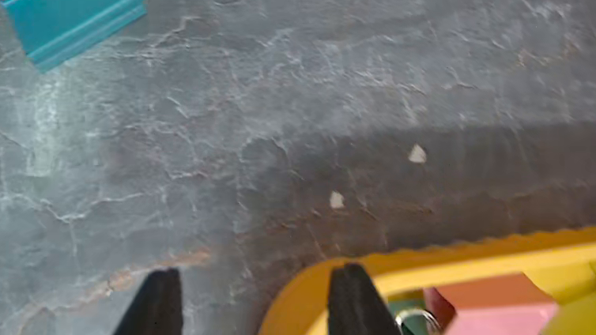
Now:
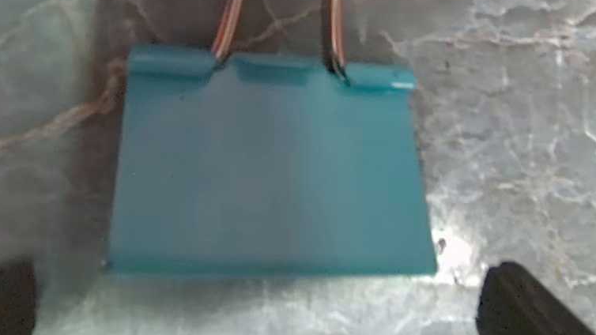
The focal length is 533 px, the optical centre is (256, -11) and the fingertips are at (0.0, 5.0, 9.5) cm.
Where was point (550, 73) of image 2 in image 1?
[145, 70]
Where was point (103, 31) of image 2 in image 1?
out of view
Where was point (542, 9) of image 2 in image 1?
[137, 41]
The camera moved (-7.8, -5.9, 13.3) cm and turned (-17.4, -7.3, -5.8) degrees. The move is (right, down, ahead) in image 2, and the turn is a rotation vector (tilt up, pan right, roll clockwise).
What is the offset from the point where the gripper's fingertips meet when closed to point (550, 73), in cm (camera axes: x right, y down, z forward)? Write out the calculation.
Same point in image 1: (145, 70)
Lens distortion: small
With the camera's turn undone = (145, 70) rotated by (17.4, 7.3, 5.8) degrees = (215, -101)
Parallax in x = 215 − 550 = -335 px
Pixels from centre = 215 − 256 = -41 px
Depth = (focal length × move right − pixels from centre × move ahead) ÷ parallax = (533 × (-7.8) − (-41) × 13.3) ÷ (-335) = (-4157.4 − (-545.3)) ÷ (-335) = -3612.1 ÷ (-335) = 10.8 cm
Right of the camera = (x − centre x) × depth ÷ focal length = (550 − 256) × 10.8 ÷ 533 = 6.0 cm
Down from the camera = (y − centre y) × depth ÷ focal length = (73 − (-11)) × 10.8 ÷ 533 = 1.7 cm
From the fingertips = (right, down, depth) − fingertips = (6.0, 1.7, 10.8) − (0.0, 5.0, 9.5) = (6.0, -3.3, 1.3) cm
Between the fingers? no
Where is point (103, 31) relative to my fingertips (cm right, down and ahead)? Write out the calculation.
Same point in image 1: out of view, so can't triangulate
Depth by eye ≈ 9.4 cm
Right of the camera = (x − centre x) × depth ÷ focal length = (103 − 256) × 9.4 ÷ 533 = -2.7 cm
Down from the camera = (y − centre y) × depth ÷ focal length = (31 − (-11)) × 9.4 ÷ 533 = 0.7 cm
From the fingertips = (right, down, depth) − fingertips = (-2.7, 0.7, 9.4) − (0.0, 5.0, 9.5) = (-2.7, -4.3, -0.1) cm
Between the fingers? no
